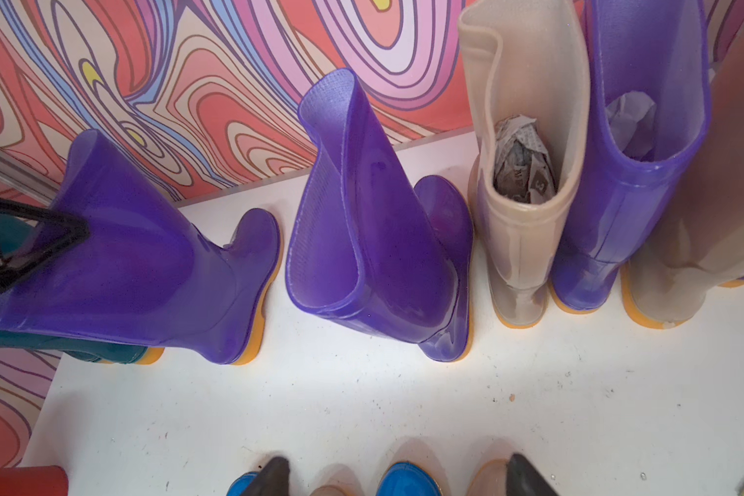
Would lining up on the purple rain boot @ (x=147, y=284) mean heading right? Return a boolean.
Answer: False
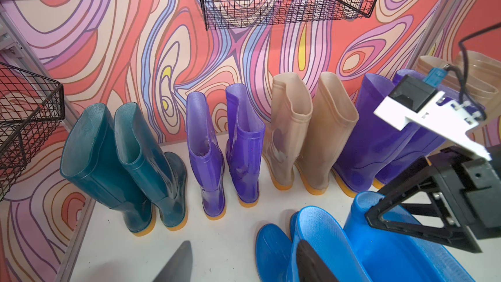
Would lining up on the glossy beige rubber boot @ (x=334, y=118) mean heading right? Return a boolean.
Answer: True
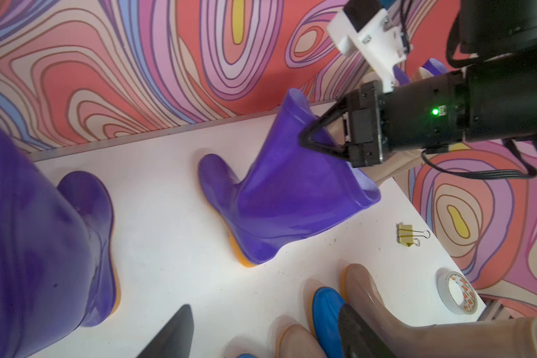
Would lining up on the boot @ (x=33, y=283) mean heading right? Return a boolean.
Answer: False
